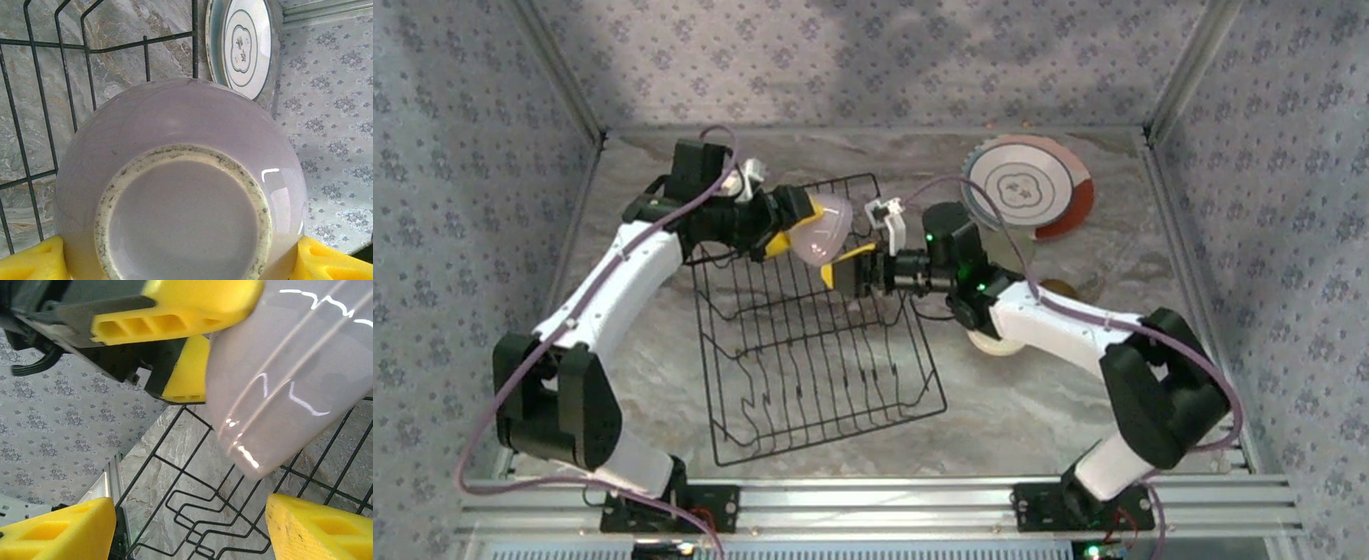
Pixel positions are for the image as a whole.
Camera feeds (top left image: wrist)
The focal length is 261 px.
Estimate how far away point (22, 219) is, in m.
0.244
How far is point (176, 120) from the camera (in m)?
0.071
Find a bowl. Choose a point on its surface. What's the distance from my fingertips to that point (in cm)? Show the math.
Where the fingertips would meet: at (179, 257), depth ~ 9.3 cm
Bowl: at (179, 132), depth ~ 7.0 cm
Forward = object depth - fingertip depth = 7.0 - 9.3 = -2.3 cm
Right of the fingertips ~ 0.0 cm
Down from the fingertips ~ -4.2 cm
Distance = sqrt(forward**2 + right**2 + down**2) = sqrt((-2.3)**2 + 0.0**2 + (-4.2)**2) = 4.8 cm
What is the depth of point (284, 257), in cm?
7.7
